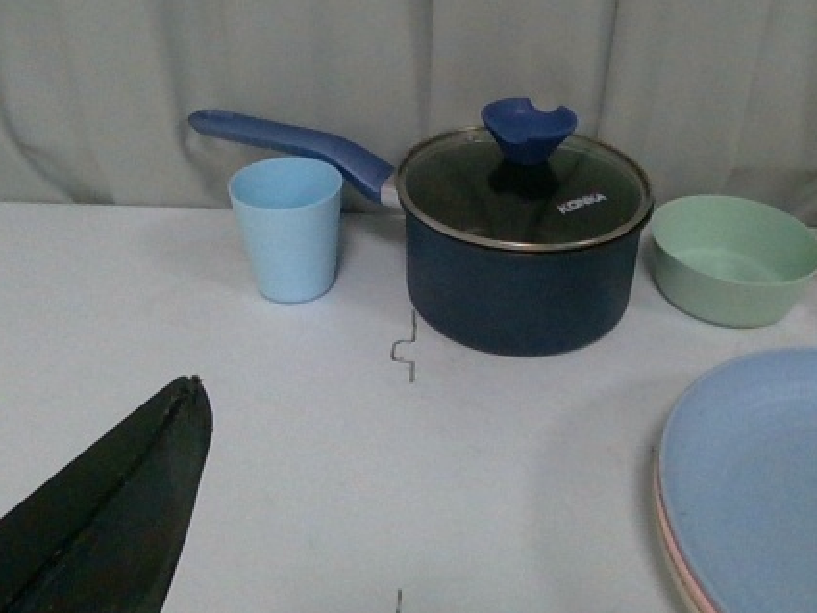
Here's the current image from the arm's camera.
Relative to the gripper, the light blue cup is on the left.
